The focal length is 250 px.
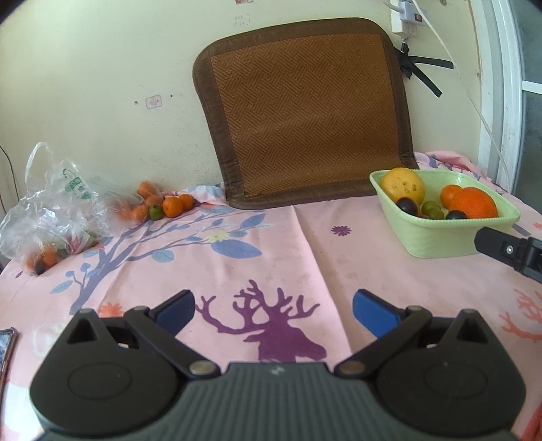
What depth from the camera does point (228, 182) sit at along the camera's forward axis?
472 mm

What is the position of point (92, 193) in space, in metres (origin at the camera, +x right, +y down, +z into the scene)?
(-0.314, -0.069, 0.342)

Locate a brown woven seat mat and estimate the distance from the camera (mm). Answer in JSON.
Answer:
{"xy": [305, 115], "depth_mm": 415}

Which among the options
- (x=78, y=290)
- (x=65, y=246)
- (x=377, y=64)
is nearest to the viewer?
(x=78, y=290)

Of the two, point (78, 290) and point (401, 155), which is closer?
point (78, 290)

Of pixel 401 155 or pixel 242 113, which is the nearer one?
pixel 242 113

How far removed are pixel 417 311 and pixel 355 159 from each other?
420 millimetres

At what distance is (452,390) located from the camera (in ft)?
0.14

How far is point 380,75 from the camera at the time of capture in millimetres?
374

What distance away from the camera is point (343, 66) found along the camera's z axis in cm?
37.0

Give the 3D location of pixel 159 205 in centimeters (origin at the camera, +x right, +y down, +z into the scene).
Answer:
(-22.5, -5.5, 44.5)

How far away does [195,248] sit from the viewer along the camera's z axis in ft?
1.02

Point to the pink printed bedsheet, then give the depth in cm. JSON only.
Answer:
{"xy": [278, 251], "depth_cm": 28.1}

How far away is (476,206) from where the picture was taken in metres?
0.20

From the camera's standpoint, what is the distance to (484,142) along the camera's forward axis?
17.42 inches

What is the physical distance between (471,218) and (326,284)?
0.16 metres

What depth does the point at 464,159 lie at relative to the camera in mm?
430

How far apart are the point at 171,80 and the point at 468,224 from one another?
50.2 cm

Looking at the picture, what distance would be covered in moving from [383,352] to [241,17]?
1.662 feet
